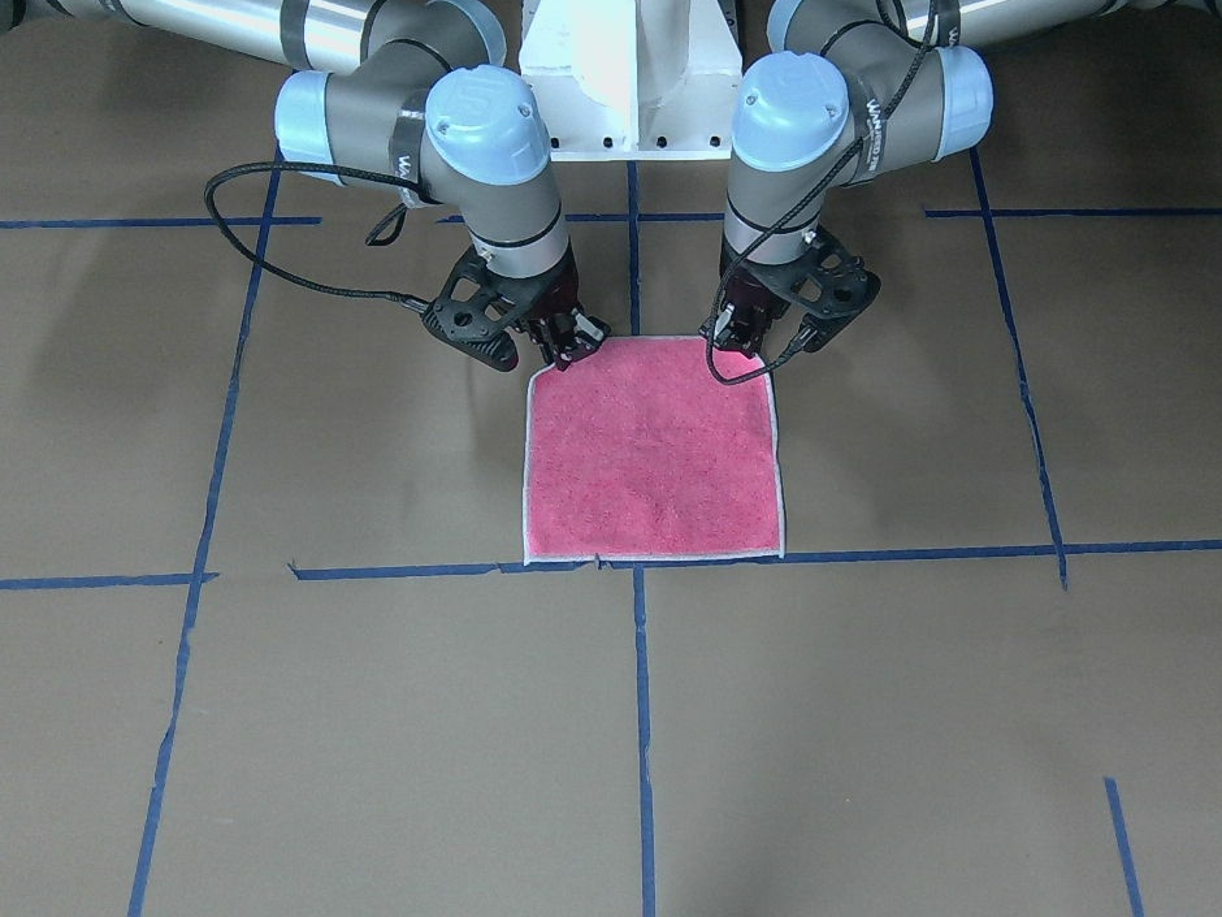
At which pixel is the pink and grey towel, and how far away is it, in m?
(635, 449), 0.884 m
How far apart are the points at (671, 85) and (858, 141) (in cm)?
48.9
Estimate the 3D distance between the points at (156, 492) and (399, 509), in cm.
22.8
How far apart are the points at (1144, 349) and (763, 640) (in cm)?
52.0
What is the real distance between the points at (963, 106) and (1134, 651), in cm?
50.3
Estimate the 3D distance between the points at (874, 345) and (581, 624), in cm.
41.4
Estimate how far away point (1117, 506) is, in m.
0.879
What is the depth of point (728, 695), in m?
0.785
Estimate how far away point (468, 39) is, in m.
0.716
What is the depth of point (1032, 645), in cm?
81.6
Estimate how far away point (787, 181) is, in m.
0.637
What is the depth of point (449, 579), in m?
0.817
